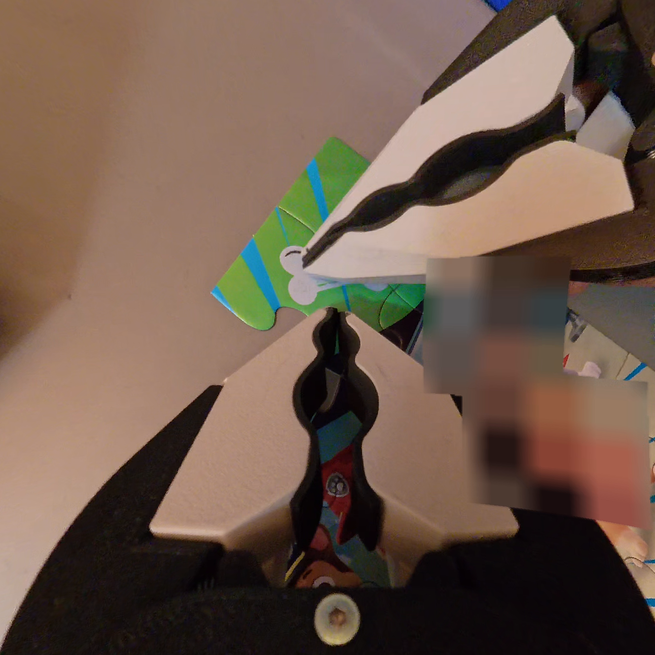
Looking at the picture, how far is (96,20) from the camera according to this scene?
6.49 inches

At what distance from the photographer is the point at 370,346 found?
4.46 inches

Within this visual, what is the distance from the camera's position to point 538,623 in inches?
1.80

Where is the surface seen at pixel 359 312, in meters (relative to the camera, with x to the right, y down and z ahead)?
(0.014, -0.005, 0.158)

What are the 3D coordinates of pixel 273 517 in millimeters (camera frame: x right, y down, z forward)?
(-9, 33, 65)

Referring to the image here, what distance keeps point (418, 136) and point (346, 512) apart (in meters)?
0.131

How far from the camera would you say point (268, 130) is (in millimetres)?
170

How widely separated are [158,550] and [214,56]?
0.610 feet

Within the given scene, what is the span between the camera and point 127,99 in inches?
6.29

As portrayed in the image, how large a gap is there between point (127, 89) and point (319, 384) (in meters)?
0.142

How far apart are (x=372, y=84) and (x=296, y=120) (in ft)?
0.142

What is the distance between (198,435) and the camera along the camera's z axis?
83 mm

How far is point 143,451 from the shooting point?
0.079 meters

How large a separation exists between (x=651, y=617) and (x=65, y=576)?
0.281 ft

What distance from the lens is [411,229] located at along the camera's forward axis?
0.121 metres

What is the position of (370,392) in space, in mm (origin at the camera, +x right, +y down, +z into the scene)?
(11, 17, 98)

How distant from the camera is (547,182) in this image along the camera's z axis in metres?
0.102
